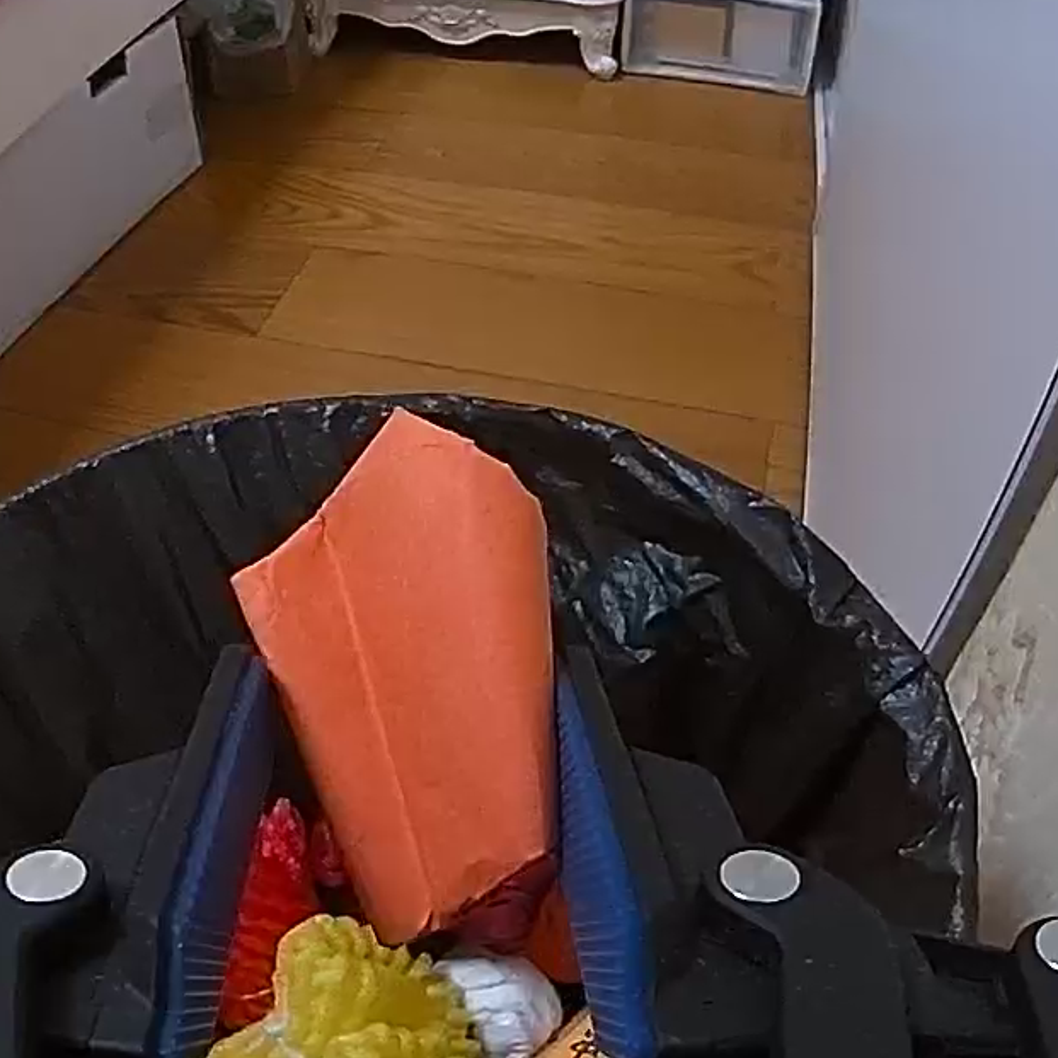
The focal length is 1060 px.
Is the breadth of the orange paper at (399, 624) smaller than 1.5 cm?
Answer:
No
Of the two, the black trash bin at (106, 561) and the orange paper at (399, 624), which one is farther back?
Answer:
The black trash bin
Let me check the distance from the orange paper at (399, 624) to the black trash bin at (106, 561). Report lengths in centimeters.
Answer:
~18.0 cm
